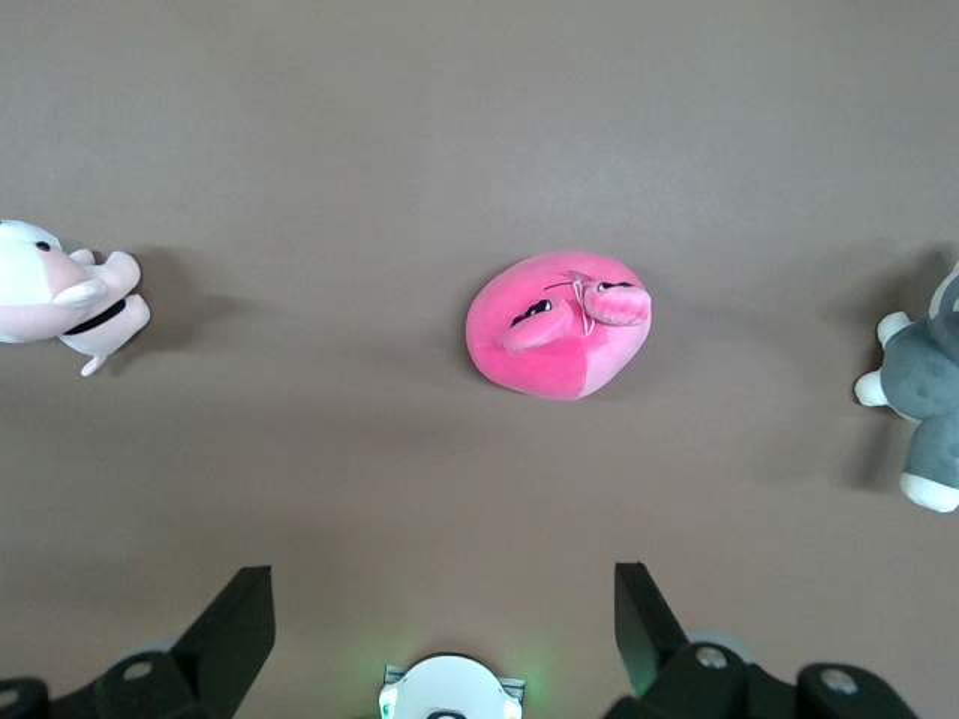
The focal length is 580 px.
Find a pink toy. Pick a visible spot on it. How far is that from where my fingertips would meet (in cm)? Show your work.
Where the fingertips would meet: pixel (444, 572), depth ≈ 16.4 cm
Pink toy: pixel (558, 322), depth ≈ 49.8 cm
Forward = object depth − fingertip depth = 49.8 − 16.4 = 33.4 cm
Right of the fingertips ≈ 7.5 cm
Down from the fingertips ≈ -9.3 cm
Total distance = √(forward² + right² + down²) = √(33.4² + 7.5² + (-9.3)²) = 35.5 cm
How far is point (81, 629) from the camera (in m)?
0.766
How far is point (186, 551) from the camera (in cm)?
74.0
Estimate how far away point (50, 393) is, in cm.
70.5
